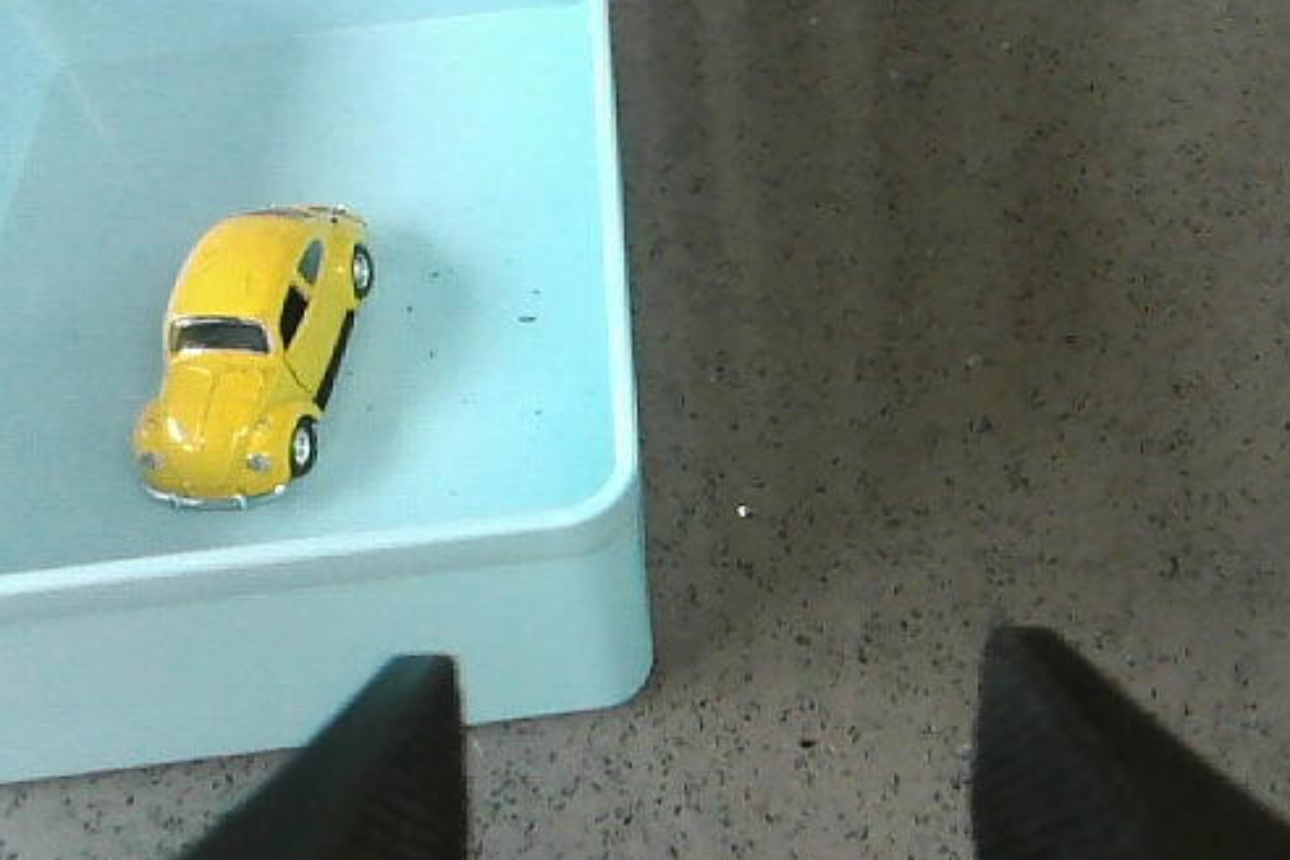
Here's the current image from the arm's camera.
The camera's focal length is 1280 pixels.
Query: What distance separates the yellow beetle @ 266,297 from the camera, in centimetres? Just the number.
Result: 37.0
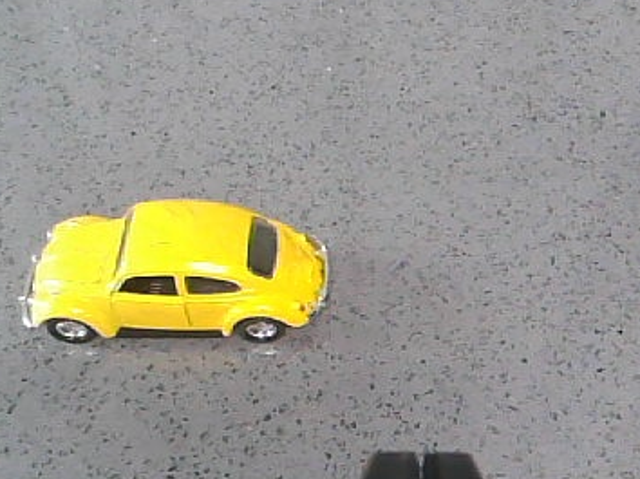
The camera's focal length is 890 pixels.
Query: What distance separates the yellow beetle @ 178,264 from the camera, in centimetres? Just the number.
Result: 31.3
